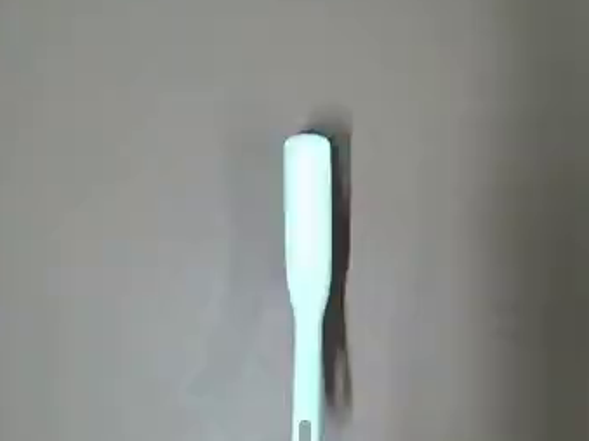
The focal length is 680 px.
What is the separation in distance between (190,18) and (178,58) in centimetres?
3.6

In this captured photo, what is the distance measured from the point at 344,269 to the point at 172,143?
0.191 meters

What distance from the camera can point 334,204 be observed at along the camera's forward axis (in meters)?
0.611

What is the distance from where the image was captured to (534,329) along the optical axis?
22.90 inches

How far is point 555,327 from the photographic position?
1.898 ft

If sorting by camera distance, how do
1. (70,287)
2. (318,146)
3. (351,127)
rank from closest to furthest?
(318,146), (351,127), (70,287)

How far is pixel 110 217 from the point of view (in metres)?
0.644

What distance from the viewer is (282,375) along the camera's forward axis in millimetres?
619

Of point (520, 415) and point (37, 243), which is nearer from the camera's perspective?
point (520, 415)

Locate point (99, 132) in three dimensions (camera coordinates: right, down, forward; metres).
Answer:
(-0.172, -0.076, 0.646)

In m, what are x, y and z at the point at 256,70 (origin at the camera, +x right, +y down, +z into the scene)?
(-0.031, -0.130, 0.623)

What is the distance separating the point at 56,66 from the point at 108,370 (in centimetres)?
27.8

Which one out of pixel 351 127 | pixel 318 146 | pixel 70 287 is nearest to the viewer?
pixel 318 146

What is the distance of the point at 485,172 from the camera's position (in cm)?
59.0

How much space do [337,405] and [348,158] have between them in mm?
225

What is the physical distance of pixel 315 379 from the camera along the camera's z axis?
55.3cm

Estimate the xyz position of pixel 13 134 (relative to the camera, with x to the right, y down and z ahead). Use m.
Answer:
(-0.251, -0.075, 0.659)

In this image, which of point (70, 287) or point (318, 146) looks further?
point (70, 287)

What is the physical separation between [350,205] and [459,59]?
0.159 metres

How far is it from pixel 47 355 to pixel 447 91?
44.0 centimetres

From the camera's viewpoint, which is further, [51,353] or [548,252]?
[51,353]

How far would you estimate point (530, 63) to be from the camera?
585mm

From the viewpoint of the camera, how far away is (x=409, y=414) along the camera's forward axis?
0.599 metres
